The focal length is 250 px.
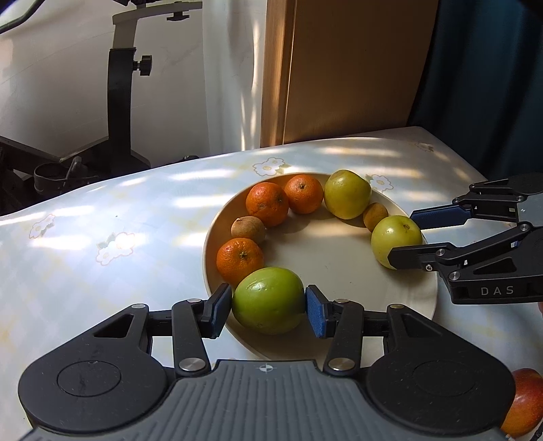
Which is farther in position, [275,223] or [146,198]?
[146,198]

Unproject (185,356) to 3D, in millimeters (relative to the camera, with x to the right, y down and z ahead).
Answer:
(-23, 37, 64)

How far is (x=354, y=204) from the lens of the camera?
8.66 inches

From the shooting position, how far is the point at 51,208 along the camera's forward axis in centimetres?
25.0

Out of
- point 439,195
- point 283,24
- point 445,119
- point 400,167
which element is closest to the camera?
point 283,24

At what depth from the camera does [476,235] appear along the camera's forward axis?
249mm

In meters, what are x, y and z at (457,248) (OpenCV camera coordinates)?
(0.122, 0.012, 0.127)

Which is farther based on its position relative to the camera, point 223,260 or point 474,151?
point 474,151

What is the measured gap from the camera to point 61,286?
0.593 feet

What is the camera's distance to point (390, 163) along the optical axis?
1.101 ft

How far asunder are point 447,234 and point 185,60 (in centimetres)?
88.5

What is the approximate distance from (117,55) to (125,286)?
0.522 metres

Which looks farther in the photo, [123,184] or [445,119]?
[445,119]

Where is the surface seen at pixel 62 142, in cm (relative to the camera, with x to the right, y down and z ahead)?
(-75.1, -31.9, 66.6)

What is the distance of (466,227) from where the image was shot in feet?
0.844

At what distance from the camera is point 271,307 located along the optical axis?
0.436ft

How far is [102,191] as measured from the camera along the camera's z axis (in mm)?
272

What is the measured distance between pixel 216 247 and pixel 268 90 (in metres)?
0.279

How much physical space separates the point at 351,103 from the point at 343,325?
40.2 centimetres

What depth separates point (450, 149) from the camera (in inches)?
15.92

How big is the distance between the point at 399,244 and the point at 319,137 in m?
0.280

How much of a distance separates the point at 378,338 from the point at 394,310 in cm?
8.6

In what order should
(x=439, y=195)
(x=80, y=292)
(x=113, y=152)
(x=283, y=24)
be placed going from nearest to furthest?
(x=80, y=292) → (x=283, y=24) → (x=439, y=195) → (x=113, y=152)
